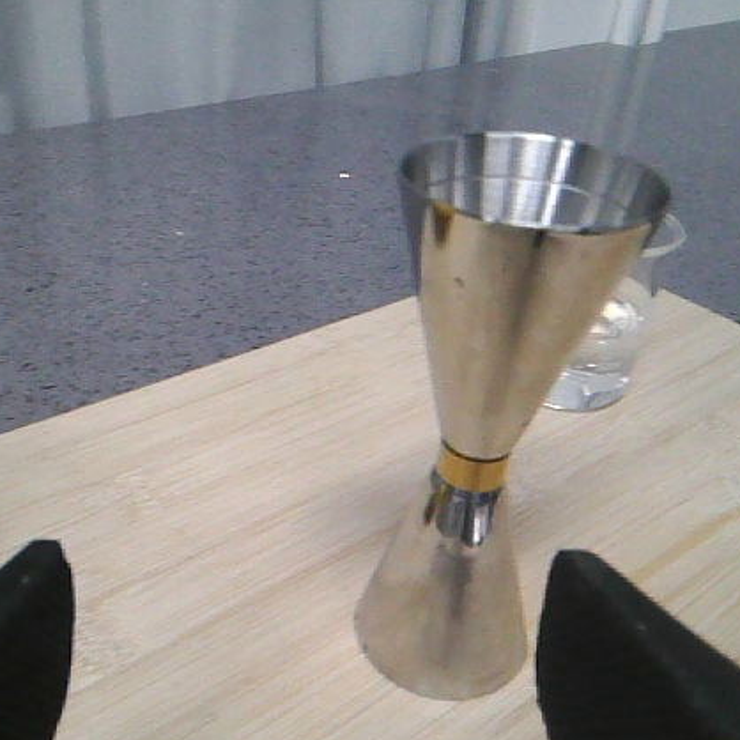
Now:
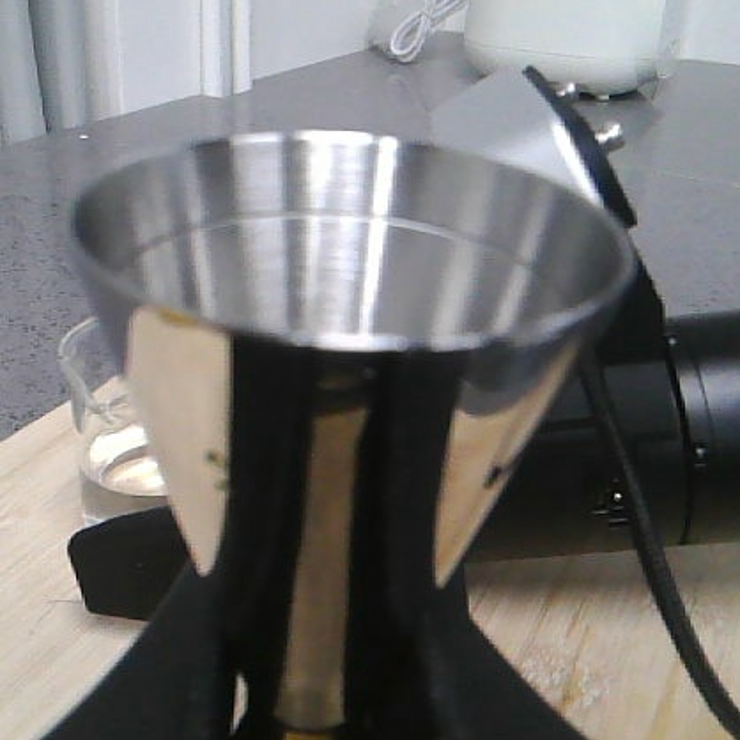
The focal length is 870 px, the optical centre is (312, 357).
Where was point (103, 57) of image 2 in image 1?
out of view
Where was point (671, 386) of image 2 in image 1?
moved
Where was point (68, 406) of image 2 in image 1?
hidden
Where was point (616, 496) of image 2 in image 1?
moved
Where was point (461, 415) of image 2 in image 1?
moved
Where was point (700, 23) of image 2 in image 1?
out of view
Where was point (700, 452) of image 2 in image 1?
moved
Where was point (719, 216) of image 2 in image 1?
out of view
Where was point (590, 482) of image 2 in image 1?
moved
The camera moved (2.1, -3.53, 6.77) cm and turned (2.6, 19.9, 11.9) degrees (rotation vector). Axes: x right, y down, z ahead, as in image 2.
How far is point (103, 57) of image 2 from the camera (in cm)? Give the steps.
Same point in image 1: out of view, so can't triangulate
Depth by eye ~ 73.6 cm
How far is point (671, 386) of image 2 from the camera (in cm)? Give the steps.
Same point in image 1: it moved, so can't triangulate
Depth by eye ~ 19.5 cm
